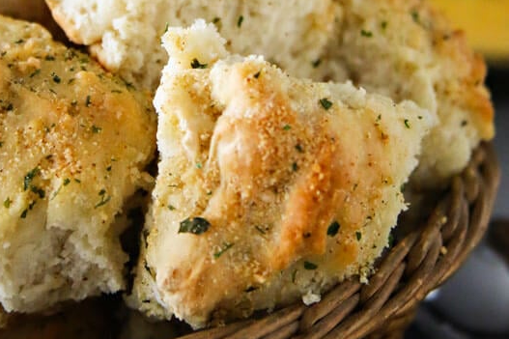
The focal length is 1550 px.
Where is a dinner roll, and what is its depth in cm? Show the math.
Position in the image: (266, 183)
Endpoints: (129, 302), (370, 94)
Size in the image = sqrt((370 - 129)^2 + (302 - 94)^2) = 318 px
True size: about 7.0 cm
Depth = focal length * true size / size in the image = 1550 * 7.0 / 318 = 34.1 cm
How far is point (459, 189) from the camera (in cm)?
39.3
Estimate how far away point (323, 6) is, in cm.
39.0
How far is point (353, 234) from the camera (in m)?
0.345
